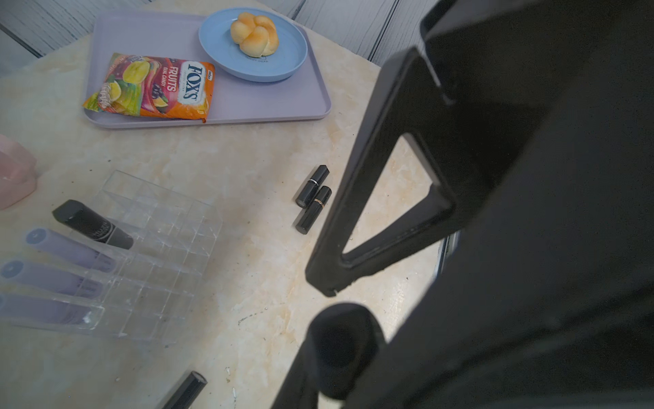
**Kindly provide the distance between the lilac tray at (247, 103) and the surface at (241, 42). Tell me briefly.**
Looks like 12.3 cm.

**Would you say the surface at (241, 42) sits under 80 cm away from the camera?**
Yes.

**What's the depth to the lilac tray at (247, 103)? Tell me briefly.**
39.7 cm, roughly.

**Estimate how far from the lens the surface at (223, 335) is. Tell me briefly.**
Approximately 25.8 cm.

